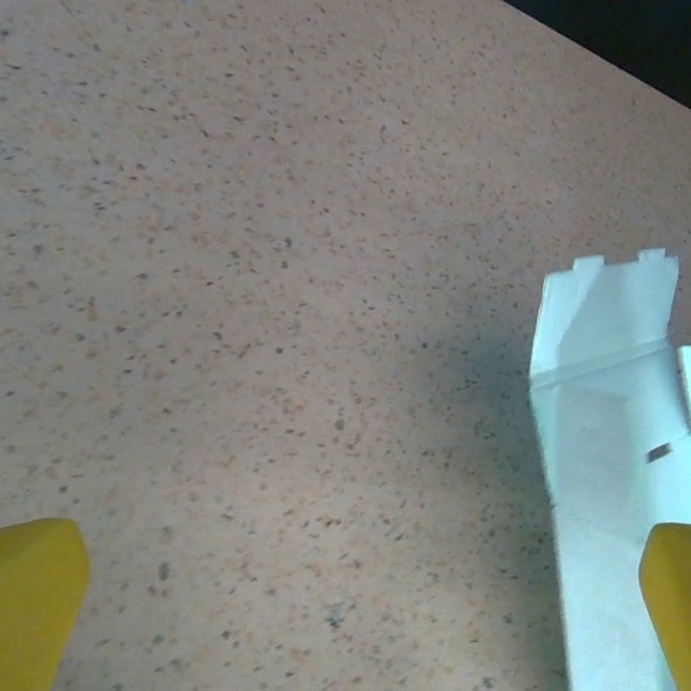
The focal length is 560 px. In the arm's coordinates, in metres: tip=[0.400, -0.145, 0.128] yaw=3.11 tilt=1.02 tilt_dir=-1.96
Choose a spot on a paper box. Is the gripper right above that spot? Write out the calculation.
Paper box: pixel (631, 464)
Going straight down, the gripper lands at: (188, 578)
Gap right in the image ≈ 0.166 m
Gap up in the image ≈ 0.048 m
Image right, in the arm's axes = (cos(yaw), sin(yaw)) = (cos(3.11), sin(3.11)) = (-1.000, 0.032)
Image up, in the arm's axes = (-sin(yaw), cos(yaw)) = (-0.032, -1.000)
Move = gap right × image right + gap up × image up = 0.166 × (-1.000, 0.032) + 0.048 × (-0.032, -1.000) = (-0.168, -0.043) m
Goal = tip + move = (0.400, -0.145) + (-0.168, -0.043) = (0.232, -0.188) m
Length of the move = √((-0.168)² + (-0.043)²) = 0.173 m
Lined up (within 0.02 m)? 0.173 ≥ 0.02, so no
